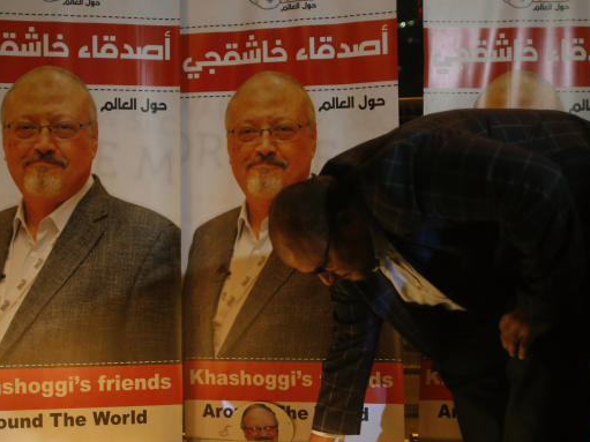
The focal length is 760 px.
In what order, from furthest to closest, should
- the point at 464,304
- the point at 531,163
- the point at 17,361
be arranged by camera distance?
the point at 17,361 → the point at 464,304 → the point at 531,163

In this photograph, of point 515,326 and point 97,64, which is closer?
point 515,326

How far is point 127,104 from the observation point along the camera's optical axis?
4.26m

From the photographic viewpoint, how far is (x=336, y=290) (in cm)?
304

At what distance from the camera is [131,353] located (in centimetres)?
420

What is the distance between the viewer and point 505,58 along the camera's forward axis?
4470 millimetres

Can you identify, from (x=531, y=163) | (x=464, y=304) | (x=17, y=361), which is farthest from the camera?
(x=17, y=361)

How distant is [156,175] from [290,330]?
1170mm

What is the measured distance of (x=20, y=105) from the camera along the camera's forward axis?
4109mm

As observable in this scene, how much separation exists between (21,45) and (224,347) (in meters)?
2.07

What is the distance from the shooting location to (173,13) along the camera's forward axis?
14.2 ft

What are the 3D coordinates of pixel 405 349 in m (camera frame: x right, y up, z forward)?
(0.99, -1.17, 6.97)

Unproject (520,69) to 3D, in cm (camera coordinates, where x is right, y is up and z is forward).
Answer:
(126, 85, 447)

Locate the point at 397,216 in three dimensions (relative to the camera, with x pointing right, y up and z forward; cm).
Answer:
(32, 1, 244)

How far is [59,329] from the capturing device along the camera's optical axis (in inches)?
162

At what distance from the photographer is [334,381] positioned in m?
3.06

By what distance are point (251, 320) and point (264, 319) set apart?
81 mm

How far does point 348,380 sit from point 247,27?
2.29 meters

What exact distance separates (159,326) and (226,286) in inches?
17.7

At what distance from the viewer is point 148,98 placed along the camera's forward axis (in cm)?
429

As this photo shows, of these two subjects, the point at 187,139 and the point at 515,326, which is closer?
the point at 515,326

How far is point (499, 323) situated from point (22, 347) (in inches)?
102
